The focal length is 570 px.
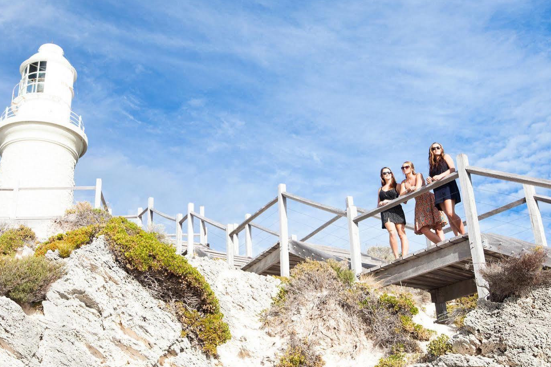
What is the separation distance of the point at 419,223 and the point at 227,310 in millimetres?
3559

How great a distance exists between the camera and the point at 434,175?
900 cm

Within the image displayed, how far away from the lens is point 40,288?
8.85 meters

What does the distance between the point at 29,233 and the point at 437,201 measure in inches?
388

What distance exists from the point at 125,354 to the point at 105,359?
1.05ft

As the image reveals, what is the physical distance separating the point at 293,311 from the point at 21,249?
282 inches

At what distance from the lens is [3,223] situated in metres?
15.3

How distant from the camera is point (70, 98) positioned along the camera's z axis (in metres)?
22.5

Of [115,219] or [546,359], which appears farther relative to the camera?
[115,219]

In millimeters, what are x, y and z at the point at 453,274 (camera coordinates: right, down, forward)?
(2646, 1360, 8837)

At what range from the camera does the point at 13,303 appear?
329 inches

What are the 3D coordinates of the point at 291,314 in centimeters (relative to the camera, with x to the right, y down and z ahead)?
(25, 220, 970)

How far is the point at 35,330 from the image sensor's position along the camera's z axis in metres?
8.19

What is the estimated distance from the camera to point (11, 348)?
25.7ft

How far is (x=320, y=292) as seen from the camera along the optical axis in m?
9.63

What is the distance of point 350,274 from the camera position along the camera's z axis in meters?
9.67

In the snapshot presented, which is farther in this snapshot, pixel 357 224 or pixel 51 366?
pixel 357 224

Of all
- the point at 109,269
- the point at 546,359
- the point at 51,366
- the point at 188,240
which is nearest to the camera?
the point at 546,359

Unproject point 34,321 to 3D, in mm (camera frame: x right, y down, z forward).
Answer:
(-3566, 2046, 8282)

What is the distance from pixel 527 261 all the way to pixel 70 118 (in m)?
18.6

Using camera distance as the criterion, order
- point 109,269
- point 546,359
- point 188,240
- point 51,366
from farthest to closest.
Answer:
1. point 188,240
2. point 109,269
3. point 51,366
4. point 546,359

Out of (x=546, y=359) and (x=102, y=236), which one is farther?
(x=102, y=236)

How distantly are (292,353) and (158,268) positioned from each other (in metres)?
2.61
